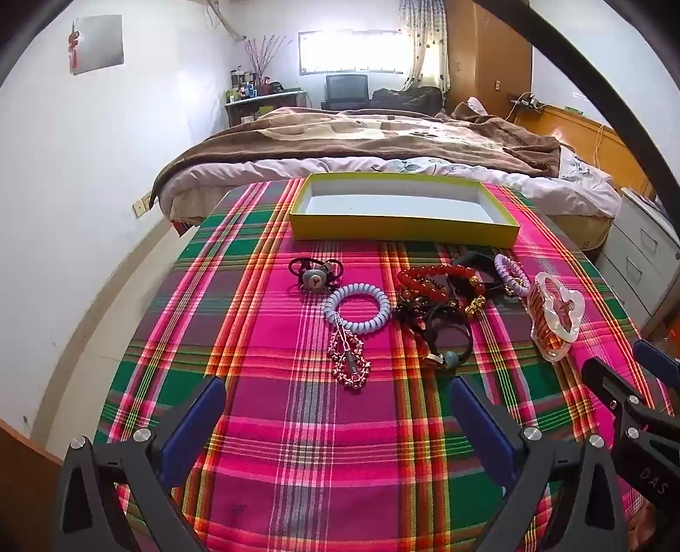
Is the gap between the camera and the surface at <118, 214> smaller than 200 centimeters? yes
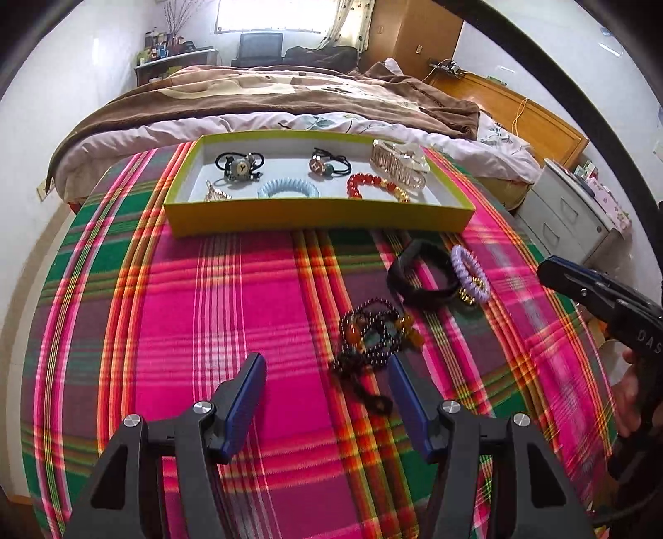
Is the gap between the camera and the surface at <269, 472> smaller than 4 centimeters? no
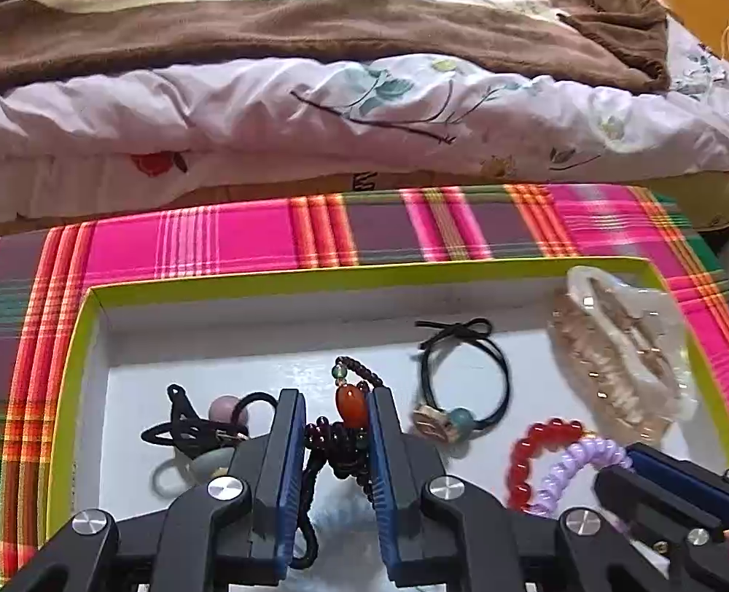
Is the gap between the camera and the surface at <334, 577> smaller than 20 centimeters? yes
